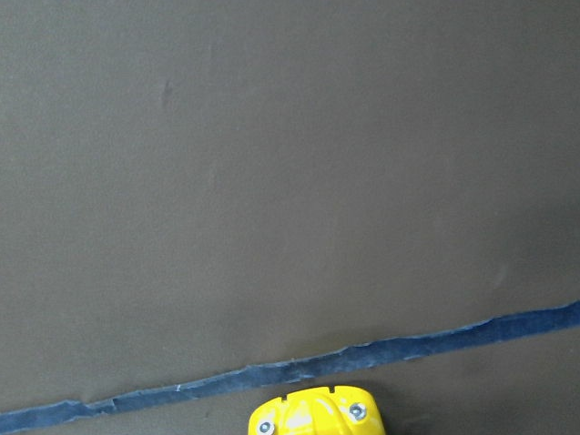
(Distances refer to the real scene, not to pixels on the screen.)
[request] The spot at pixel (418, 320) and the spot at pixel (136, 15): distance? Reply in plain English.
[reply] They're about 14.3 cm apart.
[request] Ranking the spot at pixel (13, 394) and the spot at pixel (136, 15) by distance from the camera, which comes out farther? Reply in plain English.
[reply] Farther: the spot at pixel (13, 394)
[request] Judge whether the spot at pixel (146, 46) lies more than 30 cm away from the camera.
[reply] no
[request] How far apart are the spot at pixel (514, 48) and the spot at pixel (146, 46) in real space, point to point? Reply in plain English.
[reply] Looks like 12.1 cm.
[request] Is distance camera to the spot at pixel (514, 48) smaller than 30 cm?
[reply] yes
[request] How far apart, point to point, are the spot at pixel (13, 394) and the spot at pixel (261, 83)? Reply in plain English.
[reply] It comes to 15.2 cm.
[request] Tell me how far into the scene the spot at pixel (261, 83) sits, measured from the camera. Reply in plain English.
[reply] The depth is 14.2 cm.
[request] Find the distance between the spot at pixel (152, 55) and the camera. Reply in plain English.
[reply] Roughly 14.2 cm from the viewpoint.
